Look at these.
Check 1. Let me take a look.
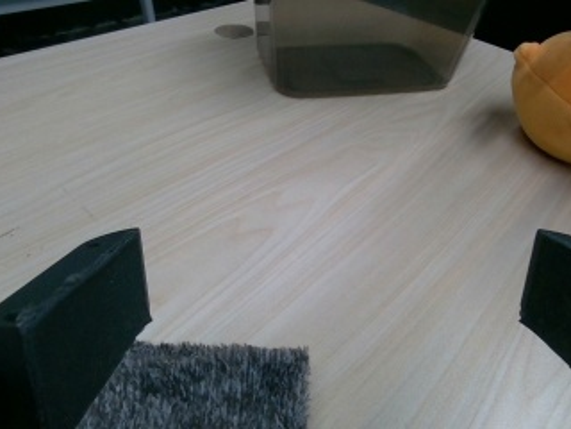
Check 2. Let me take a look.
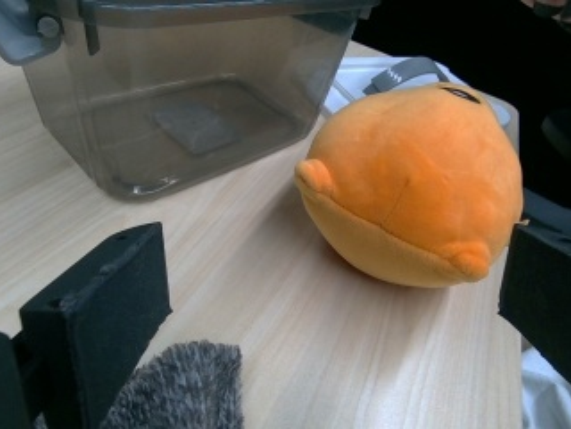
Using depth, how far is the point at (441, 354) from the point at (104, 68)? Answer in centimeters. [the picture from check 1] About 40.6 cm, straight-line.
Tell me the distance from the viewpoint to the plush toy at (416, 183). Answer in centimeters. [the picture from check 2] 18.7 cm.
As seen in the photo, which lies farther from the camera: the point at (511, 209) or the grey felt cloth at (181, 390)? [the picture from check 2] My answer is the point at (511, 209).
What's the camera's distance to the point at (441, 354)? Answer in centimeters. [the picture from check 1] Looks like 19.9 cm.
